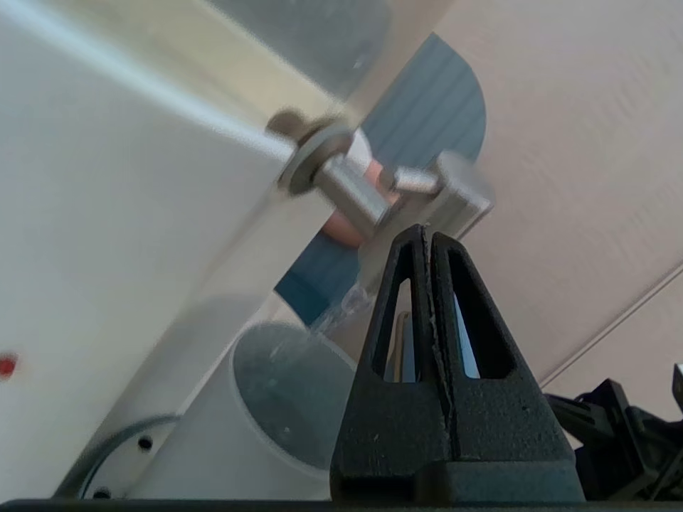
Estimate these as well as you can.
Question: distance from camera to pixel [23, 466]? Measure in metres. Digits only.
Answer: 0.196

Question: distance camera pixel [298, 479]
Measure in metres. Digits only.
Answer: 0.165

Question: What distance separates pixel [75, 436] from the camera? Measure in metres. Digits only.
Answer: 0.197

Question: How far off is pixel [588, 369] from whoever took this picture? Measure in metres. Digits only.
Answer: 0.963

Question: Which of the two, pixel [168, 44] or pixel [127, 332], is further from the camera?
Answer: pixel [127, 332]

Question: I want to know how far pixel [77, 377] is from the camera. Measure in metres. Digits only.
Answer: 0.175

